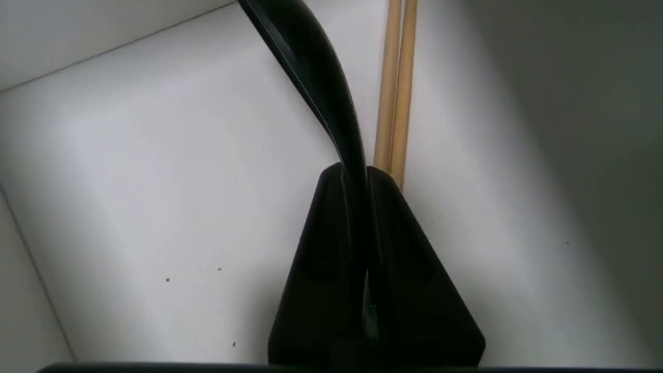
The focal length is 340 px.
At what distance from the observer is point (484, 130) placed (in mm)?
164

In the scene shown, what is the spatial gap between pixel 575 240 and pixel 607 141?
5.0cm

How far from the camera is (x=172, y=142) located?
146 mm

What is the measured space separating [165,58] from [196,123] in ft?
0.105

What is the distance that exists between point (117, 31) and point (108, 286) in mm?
101

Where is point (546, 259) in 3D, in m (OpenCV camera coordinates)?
(0.100, 0.034, 0.157)

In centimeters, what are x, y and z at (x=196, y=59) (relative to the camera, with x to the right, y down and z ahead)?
(-5.9, -5.6, 15.1)

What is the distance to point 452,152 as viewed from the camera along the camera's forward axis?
160 mm

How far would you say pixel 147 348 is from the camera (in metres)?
0.137

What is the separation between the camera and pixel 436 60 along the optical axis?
16.6 centimetres

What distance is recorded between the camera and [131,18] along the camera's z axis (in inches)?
5.04

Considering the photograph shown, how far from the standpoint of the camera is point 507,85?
16.8 centimetres

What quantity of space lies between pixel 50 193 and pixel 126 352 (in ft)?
0.238

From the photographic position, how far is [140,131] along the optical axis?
145 millimetres

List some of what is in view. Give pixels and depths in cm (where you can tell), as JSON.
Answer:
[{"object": "black utensil", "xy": [311, 73]}, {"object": "white drawer floor", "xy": [155, 207], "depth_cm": 14.2}]
